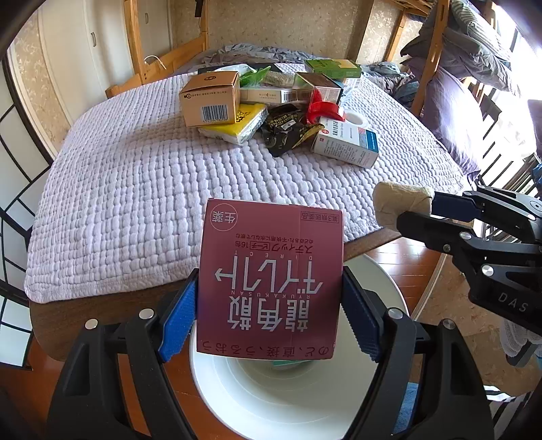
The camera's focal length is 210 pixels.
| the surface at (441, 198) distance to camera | 0.11 m. |
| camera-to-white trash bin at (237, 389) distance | 0.23 m. |
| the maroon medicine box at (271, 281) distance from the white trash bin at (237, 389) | 0.25 m. |
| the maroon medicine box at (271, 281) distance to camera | 0.10 m. |
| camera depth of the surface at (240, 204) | 0.11 m. |
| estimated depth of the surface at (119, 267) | 0.14 m. |
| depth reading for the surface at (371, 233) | 0.18 m. |
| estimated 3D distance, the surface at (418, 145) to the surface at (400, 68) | 2.36 m. |
